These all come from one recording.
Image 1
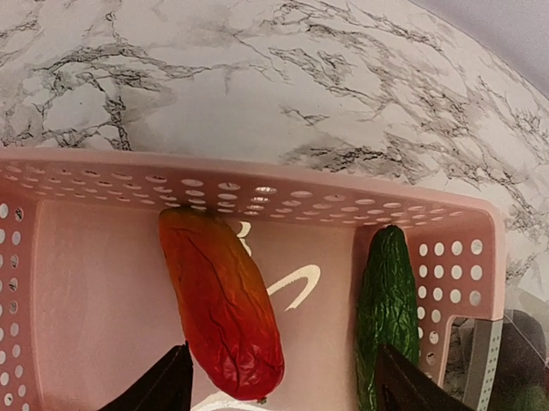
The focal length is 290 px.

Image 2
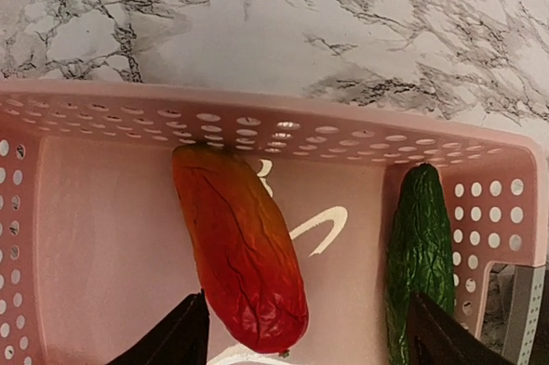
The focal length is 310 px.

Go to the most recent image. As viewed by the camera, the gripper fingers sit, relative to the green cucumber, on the left.
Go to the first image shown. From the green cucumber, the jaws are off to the left as seen in the photo.
